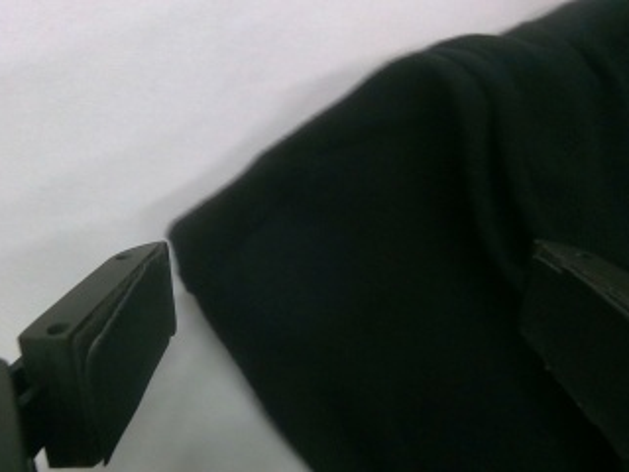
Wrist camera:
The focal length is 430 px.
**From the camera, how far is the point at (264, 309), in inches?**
4.8in

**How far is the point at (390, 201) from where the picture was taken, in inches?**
5.6in

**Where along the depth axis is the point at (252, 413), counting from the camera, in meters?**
0.107m

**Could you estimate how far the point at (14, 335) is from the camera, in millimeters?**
110mm

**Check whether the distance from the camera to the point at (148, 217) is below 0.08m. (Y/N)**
N

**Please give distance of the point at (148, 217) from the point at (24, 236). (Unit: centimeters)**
3.4cm

